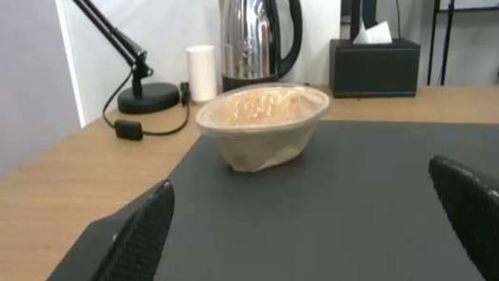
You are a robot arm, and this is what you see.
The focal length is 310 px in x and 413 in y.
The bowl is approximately 169 mm in width.
